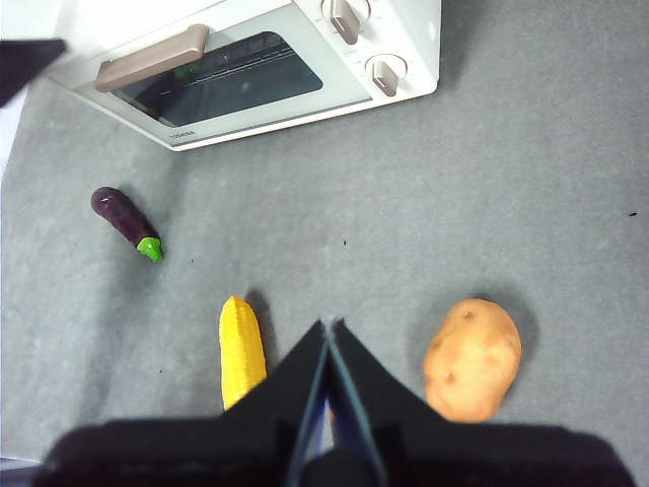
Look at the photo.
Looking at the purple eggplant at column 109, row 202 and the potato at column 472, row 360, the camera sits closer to the potato.
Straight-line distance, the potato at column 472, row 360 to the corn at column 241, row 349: 22.9 cm.
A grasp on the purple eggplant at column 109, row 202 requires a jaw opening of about 3.7 cm.
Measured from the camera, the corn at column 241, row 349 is 45.4 cm away.
